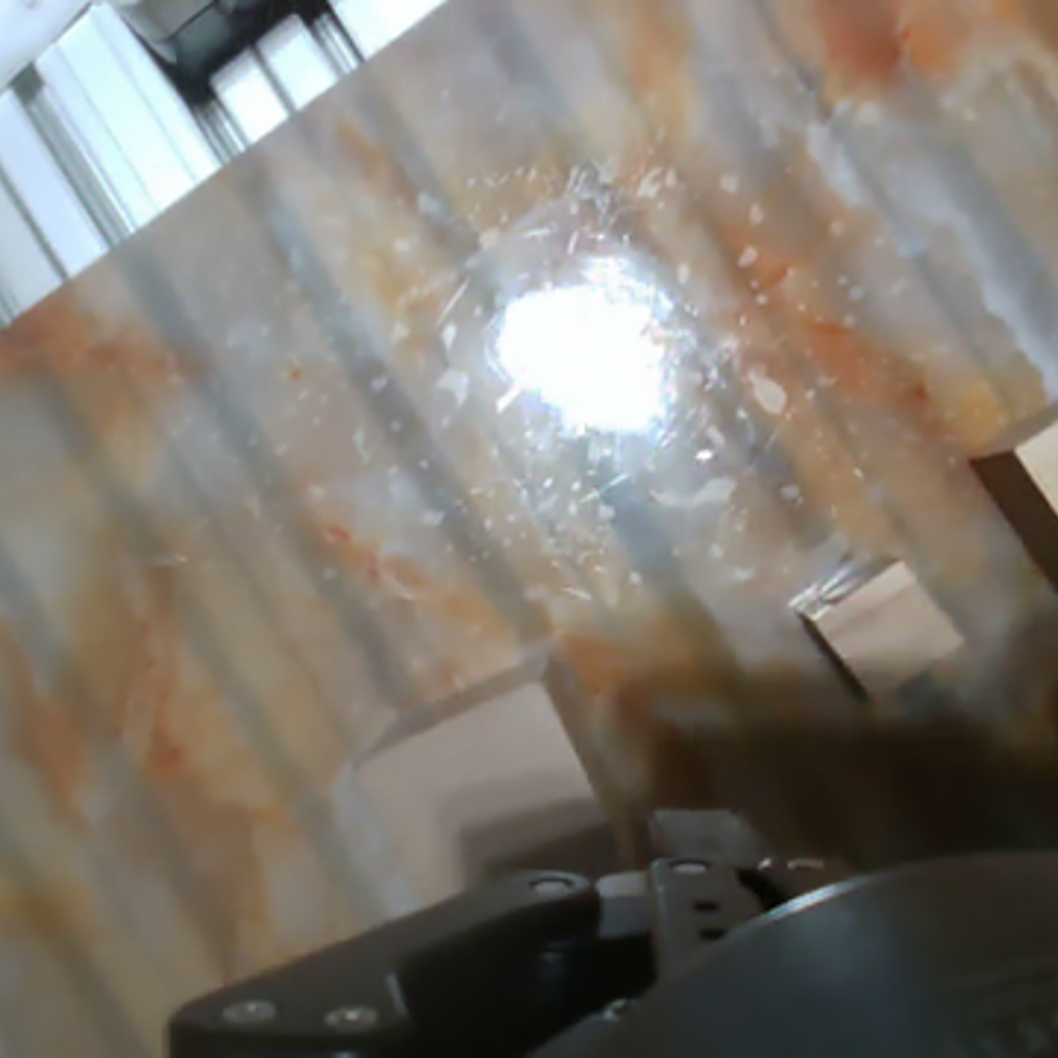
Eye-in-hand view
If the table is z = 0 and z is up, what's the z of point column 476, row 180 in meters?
0.000 meters.
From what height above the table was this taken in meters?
0.412 meters.
